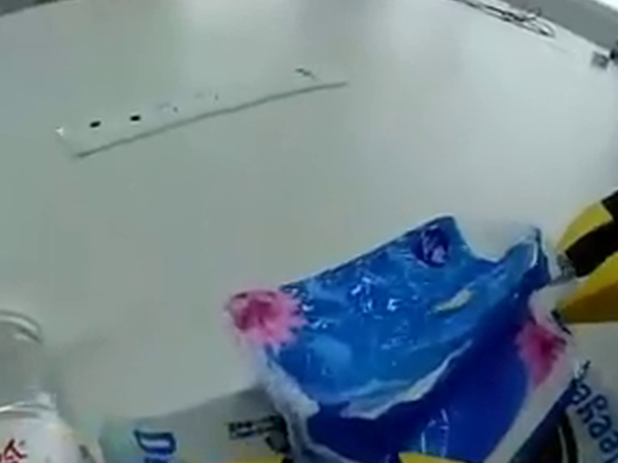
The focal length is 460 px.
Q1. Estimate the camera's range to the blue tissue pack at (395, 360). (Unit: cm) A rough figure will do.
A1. Estimated at 13 cm.

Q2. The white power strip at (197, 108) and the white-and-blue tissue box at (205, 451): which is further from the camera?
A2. The white power strip is further.

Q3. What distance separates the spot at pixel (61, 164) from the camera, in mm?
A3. Estimated at 284 mm.

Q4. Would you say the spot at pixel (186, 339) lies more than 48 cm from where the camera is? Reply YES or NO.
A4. NO

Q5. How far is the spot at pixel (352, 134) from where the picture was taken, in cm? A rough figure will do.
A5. Around 37 cm.

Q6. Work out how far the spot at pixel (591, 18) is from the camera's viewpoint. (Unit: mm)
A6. That's 1783 mm.

